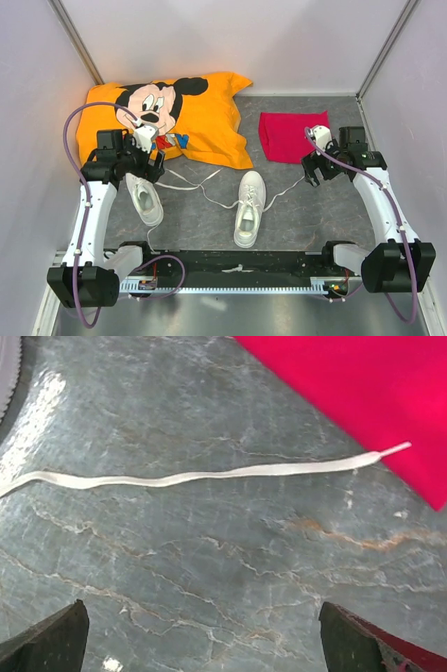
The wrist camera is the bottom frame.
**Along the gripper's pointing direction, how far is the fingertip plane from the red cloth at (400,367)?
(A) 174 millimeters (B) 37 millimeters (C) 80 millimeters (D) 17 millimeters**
(A)

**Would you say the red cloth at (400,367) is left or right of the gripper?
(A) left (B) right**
(B)

